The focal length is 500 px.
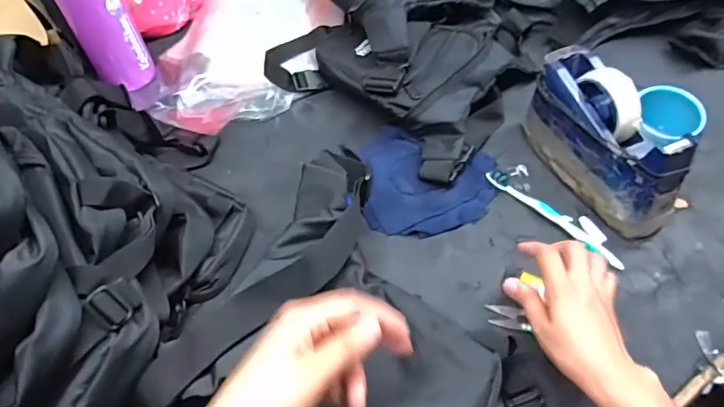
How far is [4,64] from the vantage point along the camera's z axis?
51.9 cm

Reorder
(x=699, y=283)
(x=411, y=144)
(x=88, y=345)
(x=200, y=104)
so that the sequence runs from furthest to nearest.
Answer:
(x=200, y=104)
(x=411, y=144)
(x=699, y=283)
(x=88, y=345)

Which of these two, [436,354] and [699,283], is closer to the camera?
[436,354]

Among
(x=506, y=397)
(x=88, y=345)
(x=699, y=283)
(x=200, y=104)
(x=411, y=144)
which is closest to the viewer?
(x=88, y=345)

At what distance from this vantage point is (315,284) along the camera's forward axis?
45.2 cm

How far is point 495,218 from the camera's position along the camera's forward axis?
0.58 m

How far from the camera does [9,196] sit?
34.4 cm

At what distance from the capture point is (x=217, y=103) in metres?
0.71

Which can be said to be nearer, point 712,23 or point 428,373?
point 428,373

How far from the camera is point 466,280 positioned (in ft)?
1.76

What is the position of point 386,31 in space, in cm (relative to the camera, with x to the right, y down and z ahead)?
(3.2, -22.7, 65.7)

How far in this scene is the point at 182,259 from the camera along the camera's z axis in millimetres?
502

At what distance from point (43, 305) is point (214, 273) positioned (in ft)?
0.58

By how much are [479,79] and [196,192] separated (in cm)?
38.0

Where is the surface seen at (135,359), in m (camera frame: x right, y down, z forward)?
(-0.186, 0.128, 0.410)

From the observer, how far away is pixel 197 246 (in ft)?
1.69

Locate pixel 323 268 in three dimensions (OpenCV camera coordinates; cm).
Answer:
(-3.5, 5.9, 45.7)

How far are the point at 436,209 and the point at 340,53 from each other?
28.4 cm

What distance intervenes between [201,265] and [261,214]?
0.11 m

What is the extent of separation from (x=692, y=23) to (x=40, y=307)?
882 mm

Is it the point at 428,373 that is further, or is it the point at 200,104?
the point at 200,104

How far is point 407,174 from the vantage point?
2.005 feet

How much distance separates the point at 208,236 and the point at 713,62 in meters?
0.73
